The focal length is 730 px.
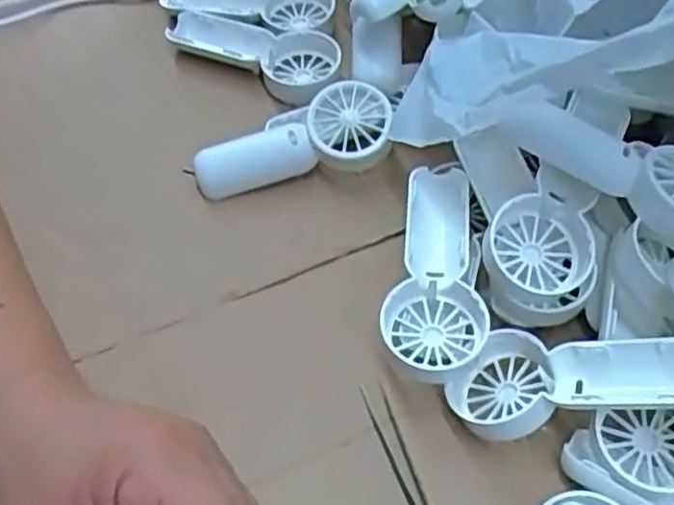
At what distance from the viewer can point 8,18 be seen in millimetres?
498

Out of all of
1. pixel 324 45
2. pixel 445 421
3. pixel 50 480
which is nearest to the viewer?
pixel 50 480

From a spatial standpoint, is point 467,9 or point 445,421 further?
point 467,9

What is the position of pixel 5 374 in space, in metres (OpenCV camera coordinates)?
(-0.130, 0.048, 0.290)

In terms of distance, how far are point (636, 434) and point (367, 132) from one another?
200mm

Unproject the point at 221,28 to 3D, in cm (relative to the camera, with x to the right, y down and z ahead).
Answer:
(-7.3, -14.3, 46.7)

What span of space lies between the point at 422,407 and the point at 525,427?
0.05 meters

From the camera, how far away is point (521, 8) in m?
0.36

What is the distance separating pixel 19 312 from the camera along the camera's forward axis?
0.31 m

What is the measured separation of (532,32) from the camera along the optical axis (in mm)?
343

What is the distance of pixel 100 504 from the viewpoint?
0.802ft

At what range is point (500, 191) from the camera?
39.1 cm

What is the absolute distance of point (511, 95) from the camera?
0.30 metres

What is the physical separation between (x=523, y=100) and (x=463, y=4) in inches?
4.79

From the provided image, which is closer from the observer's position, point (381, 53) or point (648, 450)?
point (648, 450)

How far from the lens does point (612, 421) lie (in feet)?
1.00

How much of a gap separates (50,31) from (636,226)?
398 mm

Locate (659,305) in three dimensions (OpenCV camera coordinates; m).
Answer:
(0.136, 0.022, 0.301)

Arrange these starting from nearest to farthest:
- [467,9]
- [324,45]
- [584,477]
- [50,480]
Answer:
[50,480], [584,477], [467,9], [324,45]

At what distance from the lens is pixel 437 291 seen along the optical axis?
34.0cm

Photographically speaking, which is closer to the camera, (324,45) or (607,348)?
(607,348)

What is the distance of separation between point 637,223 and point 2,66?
40.7 cm

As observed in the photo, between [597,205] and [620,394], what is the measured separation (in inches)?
3.59
